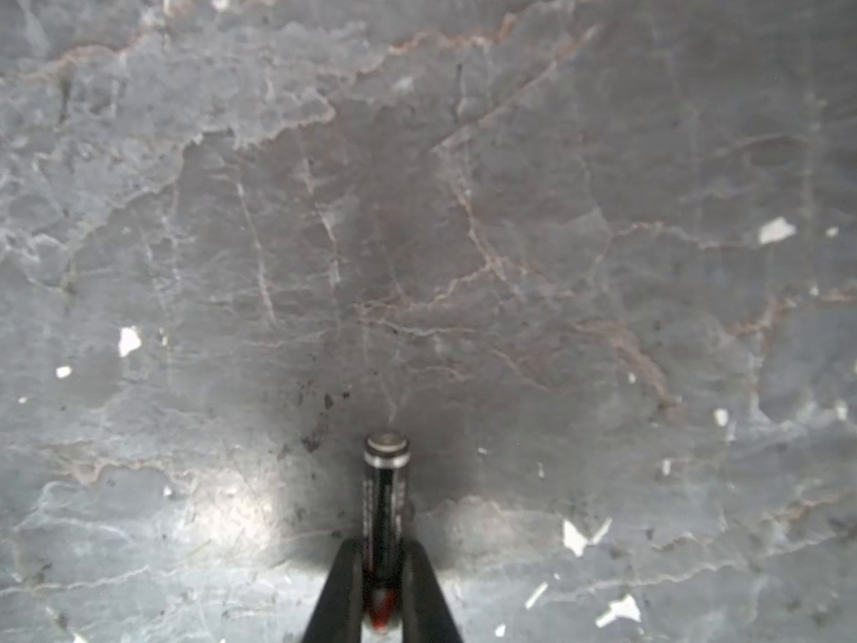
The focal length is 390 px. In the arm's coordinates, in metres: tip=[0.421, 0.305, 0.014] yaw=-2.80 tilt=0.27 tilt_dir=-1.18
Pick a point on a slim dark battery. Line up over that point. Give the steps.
Slim dark battery: at (386, 446)
Spot straight below the gripper: (379, 559)
Gap right in the image ≈ 0.002 m
Gap up in the image ≈ 0.028 m
Image right, in the arm's axes = (cos(yaw), sin(yaw)) = (cos(-2.80), sin(-2.80)) = (-0.942, -0.335)
Image up, in the arm's axes = (-sin(yaw), cos(yaw)) = (0.335, -0.942)
Move = gap right × image right + gap up × image up = 0.002 × (-0.942, -0.335) + 0.028 × (0.335, -0.942) = (0.007, -0.027) m
Goal = tip + move = (0.421, 0.305) + (0.007, -0.027) = (0.428, 0.278) m
Distance to move = √(0.007² + (-0.027)²) = 0.028 m
Lined up to begin with (within 0.02 m)? 0.028 ≥ 0.02, so no
